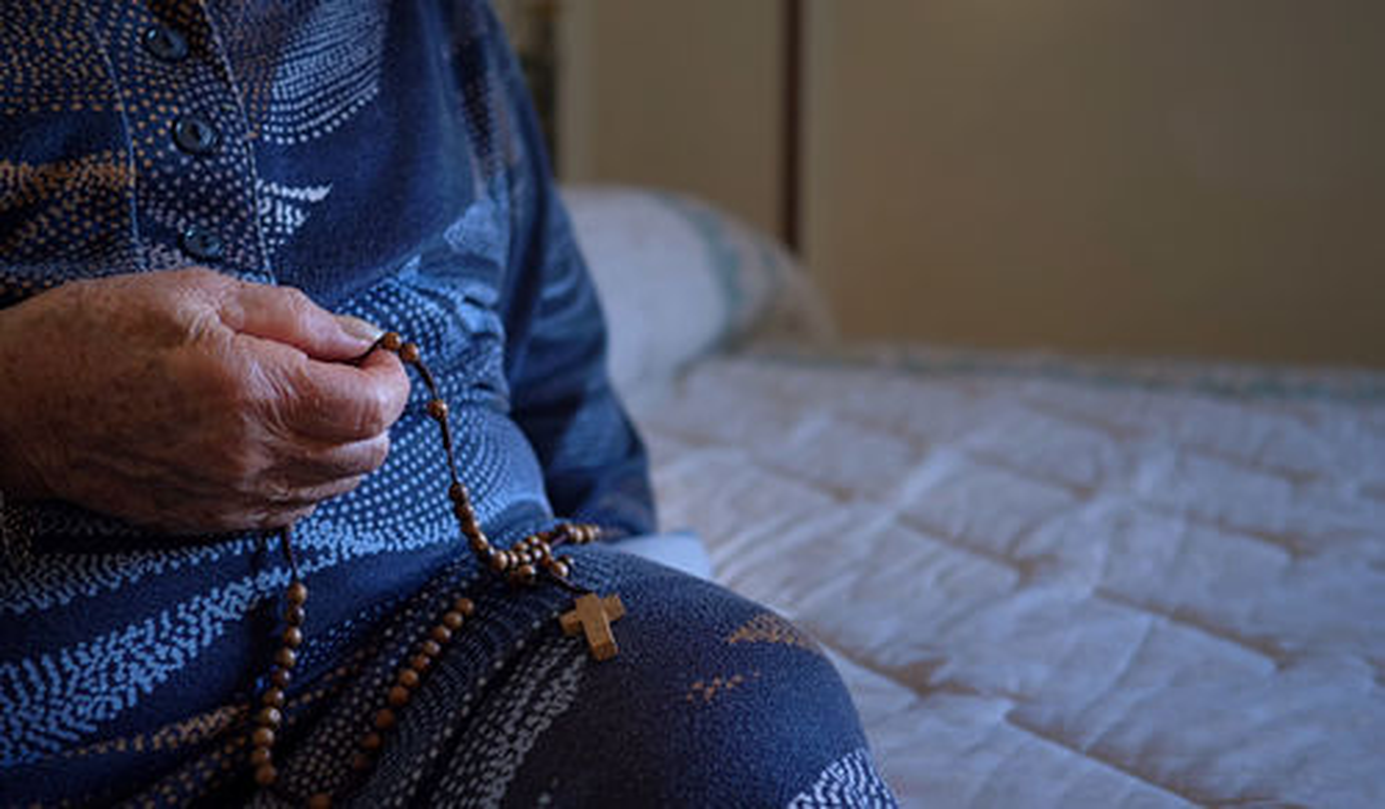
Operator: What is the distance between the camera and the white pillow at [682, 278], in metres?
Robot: 1.858 metres from the camera.
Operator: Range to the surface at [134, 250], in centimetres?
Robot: 68.2 centimetres, roughly.
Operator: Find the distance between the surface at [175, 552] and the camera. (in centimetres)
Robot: 67.5 centimetres from the camera.
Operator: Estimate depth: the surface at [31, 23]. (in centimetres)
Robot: Depth: 69.3 centimetres.
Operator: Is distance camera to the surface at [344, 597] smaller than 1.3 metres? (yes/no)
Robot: Yes.
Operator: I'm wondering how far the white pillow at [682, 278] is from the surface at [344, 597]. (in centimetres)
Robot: Roughly 118.0 centimetres in a straight line.
